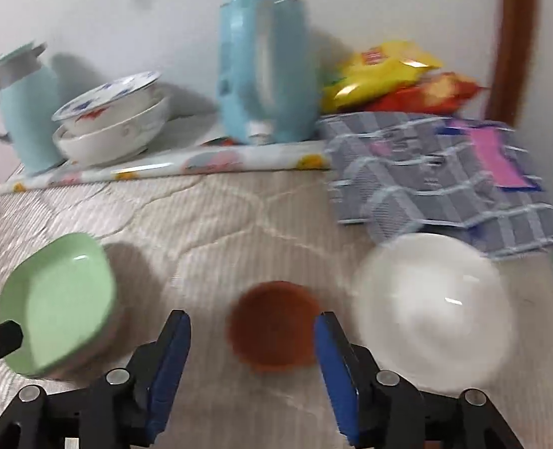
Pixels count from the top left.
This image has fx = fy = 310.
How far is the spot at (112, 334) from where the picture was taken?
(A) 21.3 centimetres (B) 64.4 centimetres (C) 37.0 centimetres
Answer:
A
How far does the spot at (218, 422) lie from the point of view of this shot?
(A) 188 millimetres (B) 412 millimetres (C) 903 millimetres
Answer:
A
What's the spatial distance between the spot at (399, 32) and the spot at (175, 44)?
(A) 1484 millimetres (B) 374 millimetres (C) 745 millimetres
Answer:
B
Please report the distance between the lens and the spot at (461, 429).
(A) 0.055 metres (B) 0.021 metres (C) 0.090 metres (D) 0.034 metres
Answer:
A
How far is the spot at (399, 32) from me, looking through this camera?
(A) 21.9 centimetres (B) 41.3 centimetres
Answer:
B
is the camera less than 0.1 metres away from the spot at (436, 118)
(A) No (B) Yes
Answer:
A
